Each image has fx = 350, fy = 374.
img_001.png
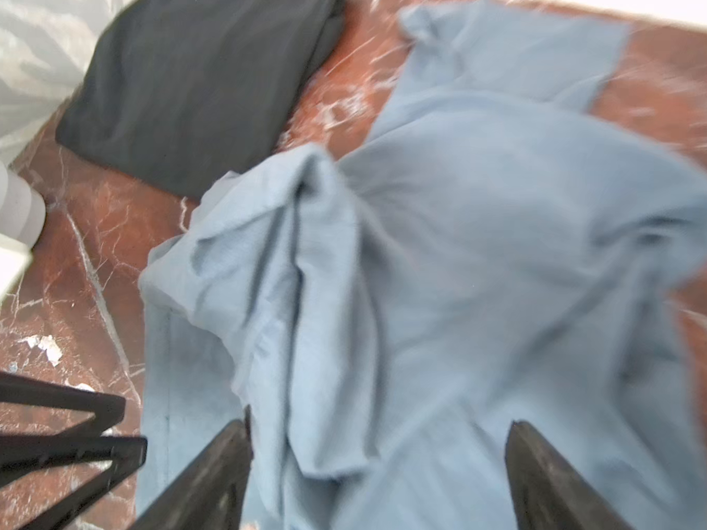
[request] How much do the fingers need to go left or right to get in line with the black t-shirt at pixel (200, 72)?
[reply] Left by 16.4 cm
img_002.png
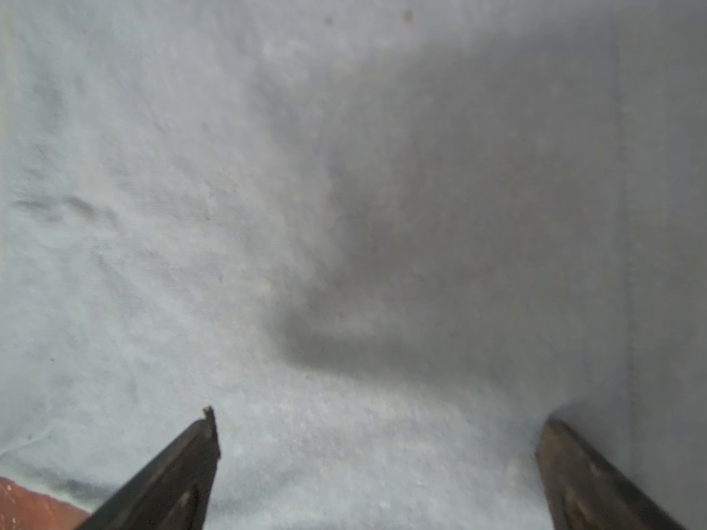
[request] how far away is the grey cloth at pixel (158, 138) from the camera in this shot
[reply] Approx. 11.0 cm
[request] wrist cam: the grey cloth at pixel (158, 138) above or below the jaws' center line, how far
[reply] Up by 6.4 cm
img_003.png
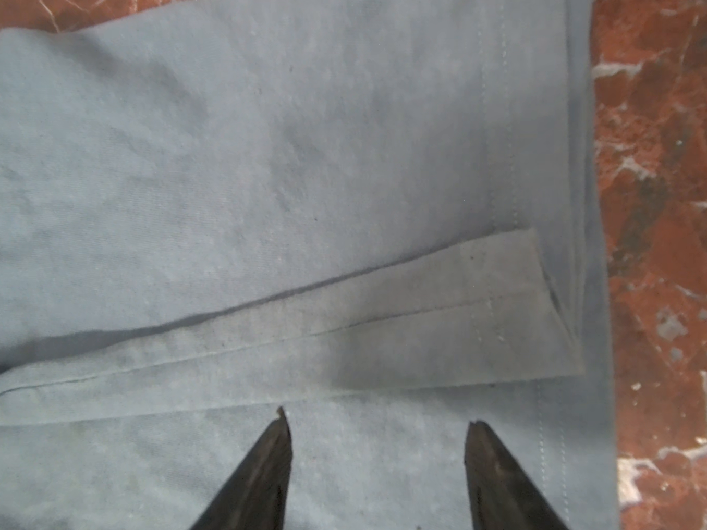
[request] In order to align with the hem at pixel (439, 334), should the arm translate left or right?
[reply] Right
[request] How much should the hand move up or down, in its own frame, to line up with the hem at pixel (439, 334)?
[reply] Up by 1.1 cm
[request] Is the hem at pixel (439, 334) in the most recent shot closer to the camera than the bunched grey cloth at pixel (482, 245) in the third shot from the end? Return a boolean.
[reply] True
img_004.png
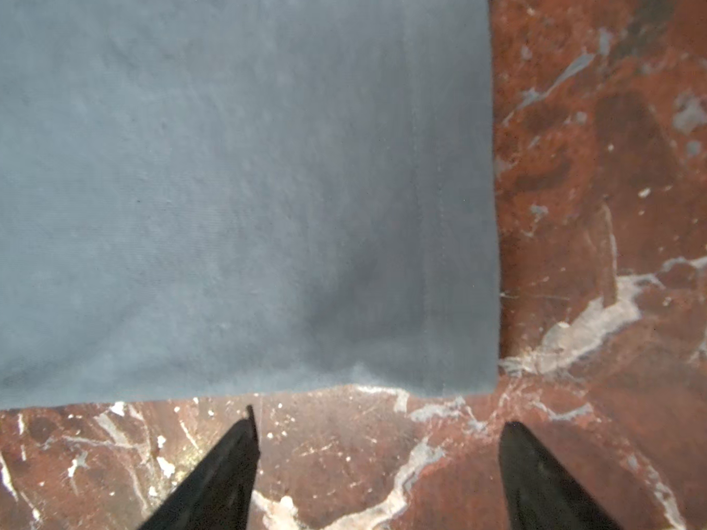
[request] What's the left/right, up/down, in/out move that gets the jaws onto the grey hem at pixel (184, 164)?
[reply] Left by 5.7 cm / up by 5.7 cm / forward by 4.5 cm
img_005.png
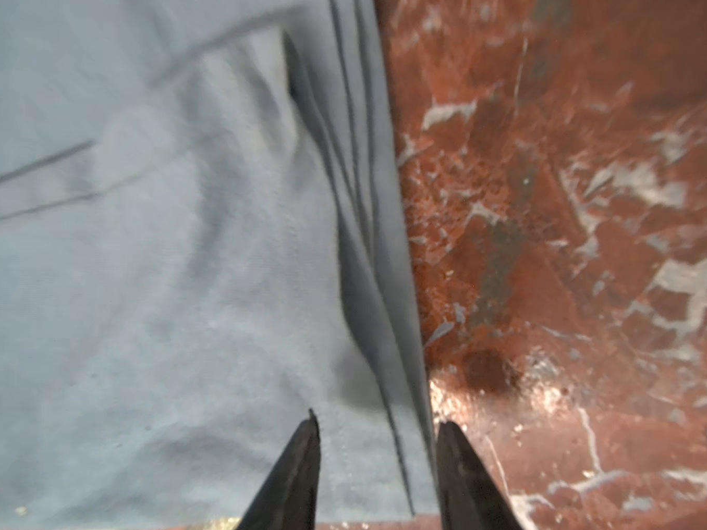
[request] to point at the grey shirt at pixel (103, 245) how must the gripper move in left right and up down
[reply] Left by 8.2 cm / up by 3.6 cm
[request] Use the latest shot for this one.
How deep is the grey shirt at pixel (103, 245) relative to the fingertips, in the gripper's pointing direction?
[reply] Approx. 3.4 cm
